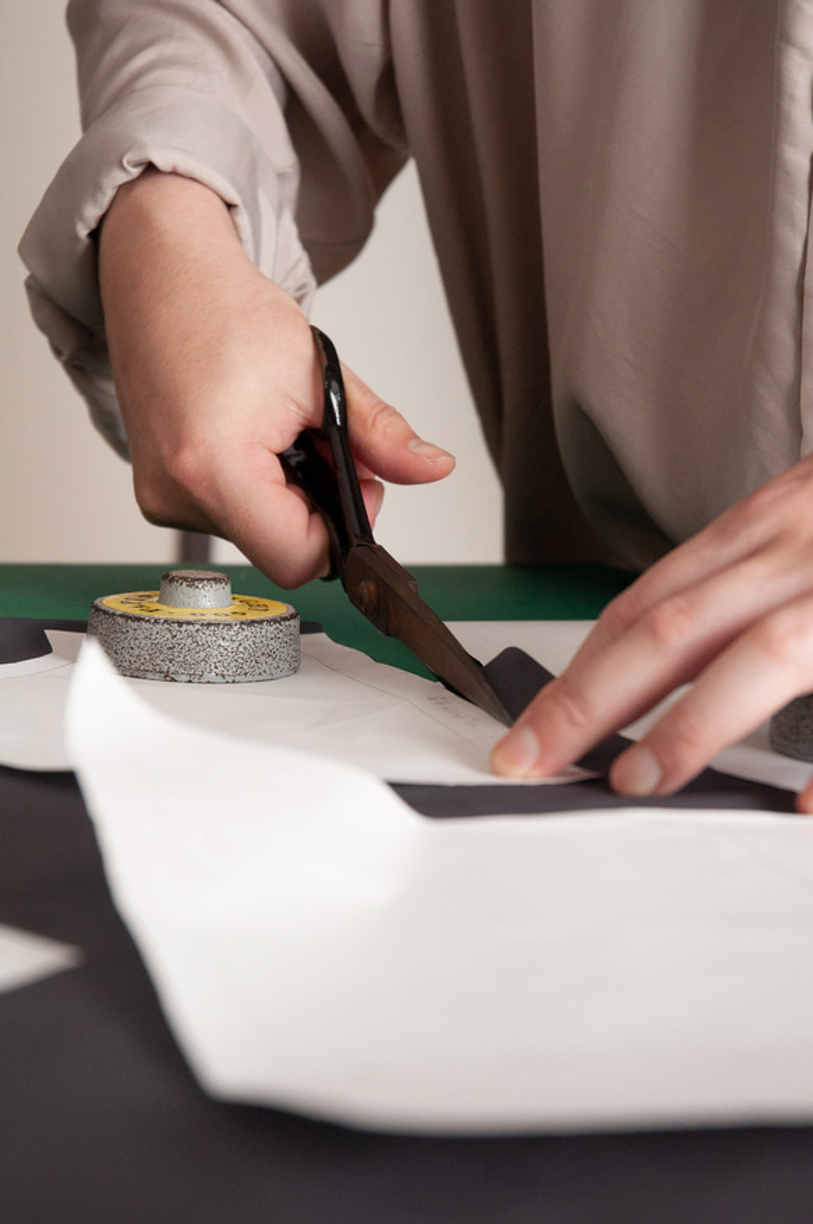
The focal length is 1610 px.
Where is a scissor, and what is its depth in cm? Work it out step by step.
Location: (373, 559)
Endpoints: (311, 328), (506, 724)
Size in the image = √((506 - 311)² + (724 - 328)²) = 441 px
Physical size ≈ 18.8 cm
Distance = focal length × physical size / size in the image = 1610 × 18.8 / 441 = 68.6 cm
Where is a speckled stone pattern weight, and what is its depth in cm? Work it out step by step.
Location: (197, 632)
Endpoints: (88, 623), (297, 640)
Size in the image = √((297 - 88)² + (640 - 623)²) = 210 px
Physical size ≈ 8.3 cm
Distance = focal length × physical size / size in the image = 1610 × 8.3 / 210 = 63.6 cm
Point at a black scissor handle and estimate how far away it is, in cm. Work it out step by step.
Location: (336, 471)
Endpoints: (317, 329), (339, 572)
Size in the image = √((339 - 317)² + (572 - 329)²) = 244 px
Physical size ≈ 10.9 cm
Distance = focal length × physical size / size in the image = 1610 × 10.9 / 244 = 71.9 cm
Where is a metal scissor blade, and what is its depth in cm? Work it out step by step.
Location: (416, 625)
Endpoints: (349, 552), (509, 725)
Size in the image = √((509 - 349)² + (725 - 552)²) = 236 px
Physical size ≈ 9.4 cm
Distance = focal length × physical size / size in the image = 1610 × 9.4 / 236 = 64.1 cm
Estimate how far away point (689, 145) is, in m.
0.857
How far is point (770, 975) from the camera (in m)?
0.414
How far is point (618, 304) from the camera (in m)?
0.908
